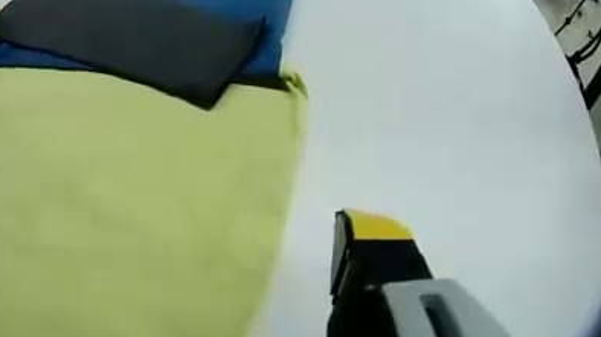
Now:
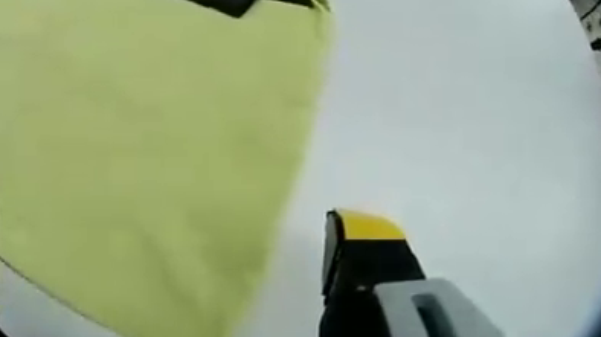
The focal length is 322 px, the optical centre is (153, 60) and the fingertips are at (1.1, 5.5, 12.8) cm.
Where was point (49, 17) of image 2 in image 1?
[14, 104]
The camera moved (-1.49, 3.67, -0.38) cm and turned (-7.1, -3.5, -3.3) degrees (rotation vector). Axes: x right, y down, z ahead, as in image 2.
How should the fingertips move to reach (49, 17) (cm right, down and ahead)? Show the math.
Same point in image 1: (14, 104)
Lens distortion: too large to triangulate
Depth ≈ 27.0 cm
Right of the camera ≈ -9.1 cm
Down from the camera ≈ -3.8 cm
From the fingertips = (right, down, depth) - fingertips = (-9.1, -3.8, 27.0) - (1.1, 5.5, 12.8) = (-10.2, -9.3, 14.2) cm
Between the fingers? no
